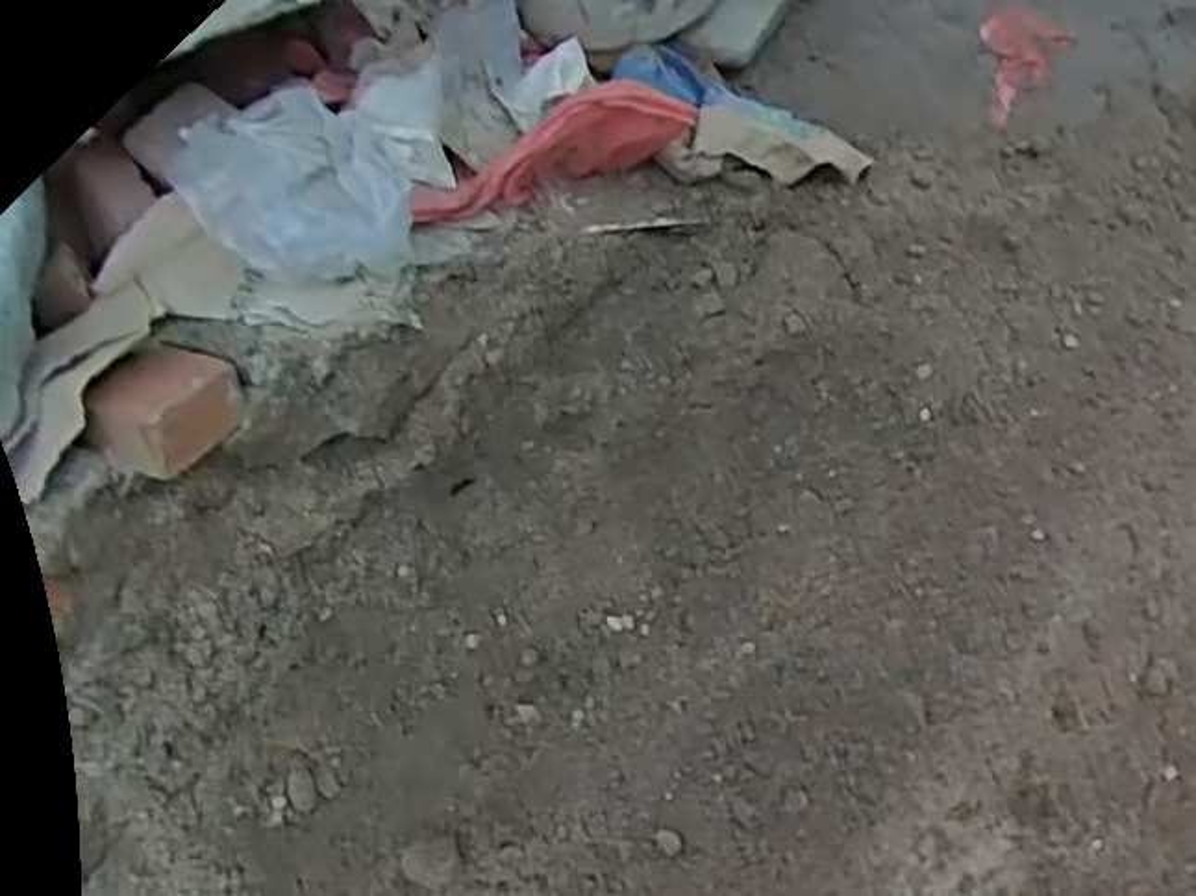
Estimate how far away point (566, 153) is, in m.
0.820
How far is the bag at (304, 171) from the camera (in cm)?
78.5
